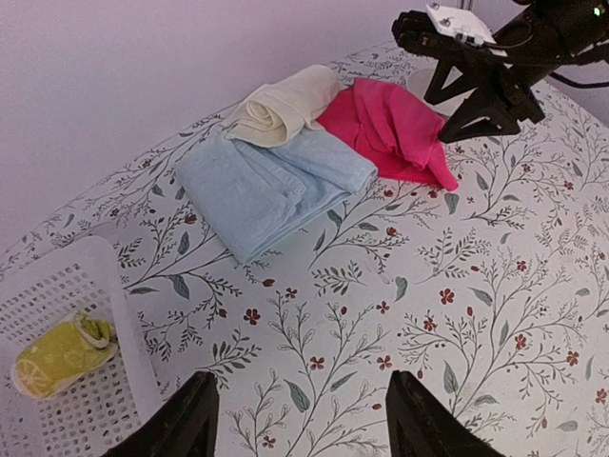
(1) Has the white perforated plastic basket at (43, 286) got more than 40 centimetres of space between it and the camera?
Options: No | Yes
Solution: No
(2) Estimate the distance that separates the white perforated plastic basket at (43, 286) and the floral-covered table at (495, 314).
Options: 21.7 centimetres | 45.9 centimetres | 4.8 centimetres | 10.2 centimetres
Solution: 45.9 centimetres
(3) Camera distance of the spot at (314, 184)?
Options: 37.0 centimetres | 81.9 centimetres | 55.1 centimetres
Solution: 37.0 centimetres
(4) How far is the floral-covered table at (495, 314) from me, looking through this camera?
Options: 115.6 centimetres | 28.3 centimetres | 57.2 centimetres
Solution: 28.3 centimetres
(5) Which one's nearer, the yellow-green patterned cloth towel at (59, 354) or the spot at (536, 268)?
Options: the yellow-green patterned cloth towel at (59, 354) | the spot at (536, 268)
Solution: the yellow-green patterned cloth towel at (59, 354)
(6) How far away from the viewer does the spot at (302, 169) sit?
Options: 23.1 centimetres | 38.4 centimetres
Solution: 38.4 centimetres
